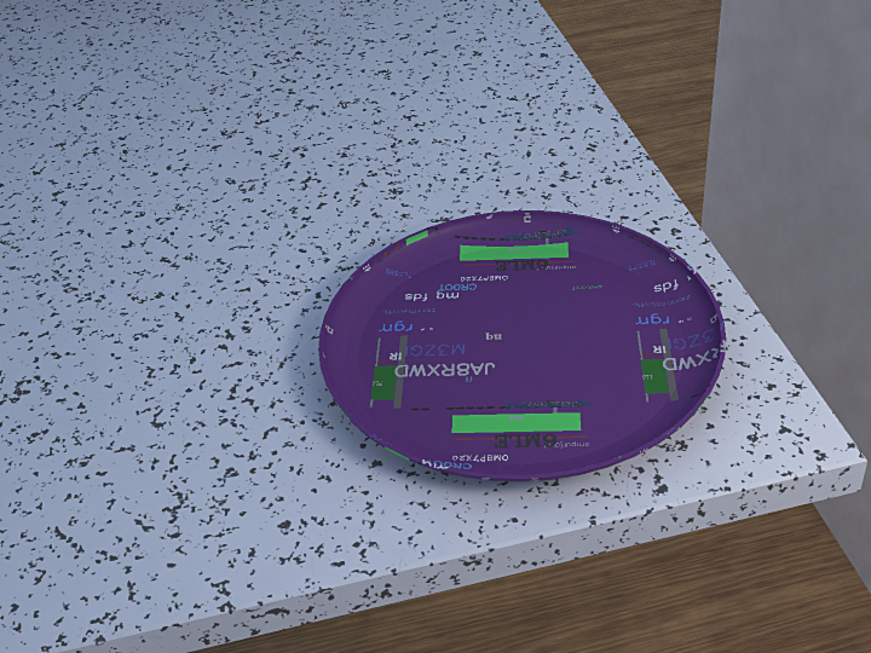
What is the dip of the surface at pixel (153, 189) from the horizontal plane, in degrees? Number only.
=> 0
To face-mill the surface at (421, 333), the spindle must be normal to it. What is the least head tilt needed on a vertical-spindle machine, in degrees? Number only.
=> 0
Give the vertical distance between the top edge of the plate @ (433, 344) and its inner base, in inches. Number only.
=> 0.6
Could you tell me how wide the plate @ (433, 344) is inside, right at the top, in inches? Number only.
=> 10.0
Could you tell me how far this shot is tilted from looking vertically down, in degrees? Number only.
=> 49
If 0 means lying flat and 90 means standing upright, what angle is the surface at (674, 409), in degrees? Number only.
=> 23
